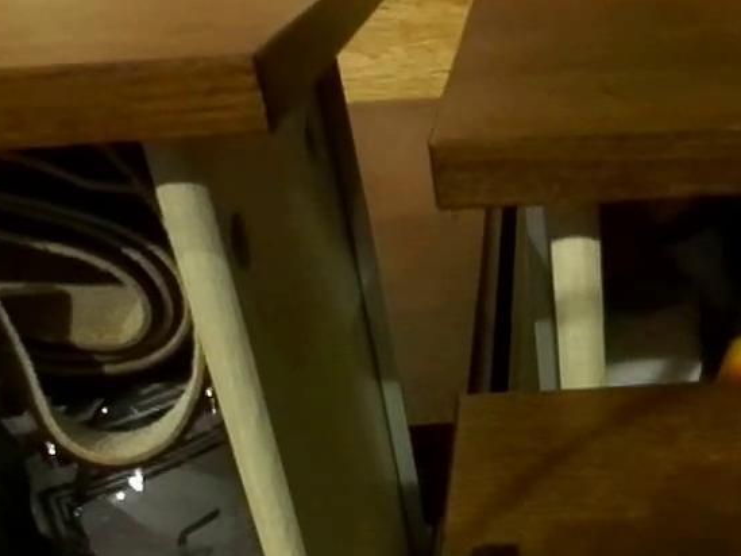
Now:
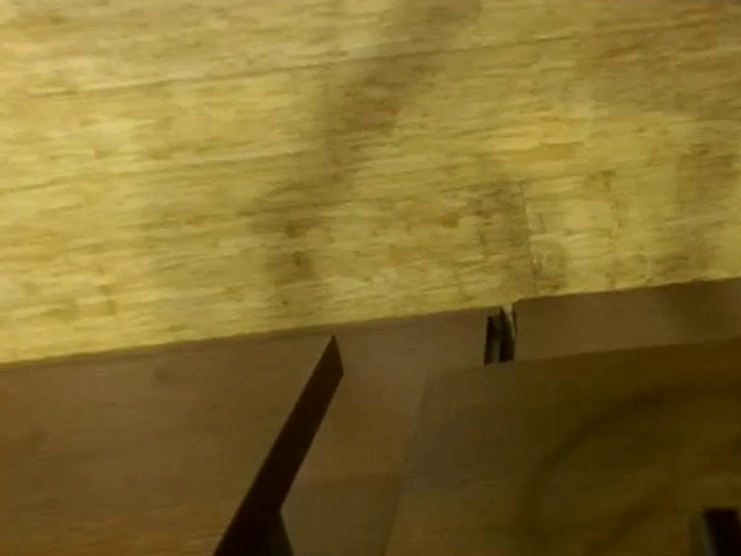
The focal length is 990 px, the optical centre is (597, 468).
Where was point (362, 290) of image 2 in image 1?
[369, 69]
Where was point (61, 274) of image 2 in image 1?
hidden
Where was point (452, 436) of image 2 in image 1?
[506, 15]
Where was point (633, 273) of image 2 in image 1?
hidden
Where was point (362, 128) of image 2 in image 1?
out of view
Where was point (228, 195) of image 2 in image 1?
out of view
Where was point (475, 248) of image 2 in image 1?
hidden
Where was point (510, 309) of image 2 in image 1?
hidden
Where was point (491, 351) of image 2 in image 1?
hidden
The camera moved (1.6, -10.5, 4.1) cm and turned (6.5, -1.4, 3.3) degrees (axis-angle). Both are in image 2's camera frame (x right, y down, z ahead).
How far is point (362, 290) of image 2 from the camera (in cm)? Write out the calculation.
In image 1: (369, 69)
Lens distortion: small
Corrected for the turn = (369, 69) rotated by (-6.5, 1.4, -3.3) degrees = (384, 208)
Disparity in y = 208 − 290 = -82 px
Pixels from centre = 208 − 468 = -260 px
Depth = (focal length × move down − pixels from centre × move ahead) ÷ disparity = (990 × (-10.5) − (-260) × 4.1) ÷ (-82) = (-10395 − (-1066)) ÷ (-82) = -9329 ÷ (-82) = 113.8 cm
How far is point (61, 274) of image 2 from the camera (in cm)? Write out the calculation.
In image 1: hidden, so can't triangulate
Estimated depth ≈ 108.5 cm
